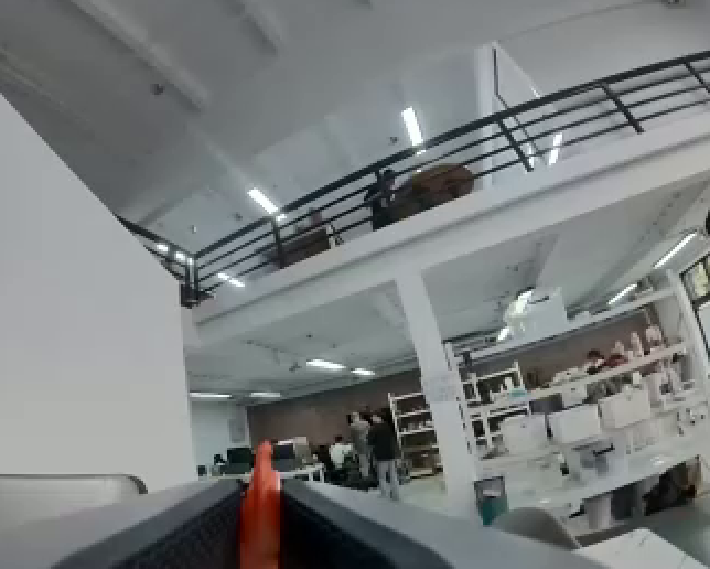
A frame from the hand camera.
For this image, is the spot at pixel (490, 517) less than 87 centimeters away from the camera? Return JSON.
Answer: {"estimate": false}
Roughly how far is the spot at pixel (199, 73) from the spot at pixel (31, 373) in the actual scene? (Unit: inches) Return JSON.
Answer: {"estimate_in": 177.7}
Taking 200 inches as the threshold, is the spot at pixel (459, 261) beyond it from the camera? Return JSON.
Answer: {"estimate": false}
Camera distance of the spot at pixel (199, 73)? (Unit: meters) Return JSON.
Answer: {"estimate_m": 3.746}
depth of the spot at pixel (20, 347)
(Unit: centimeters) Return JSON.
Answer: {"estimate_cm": 59.6}
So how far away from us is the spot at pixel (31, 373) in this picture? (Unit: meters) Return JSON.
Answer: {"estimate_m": 0.605}
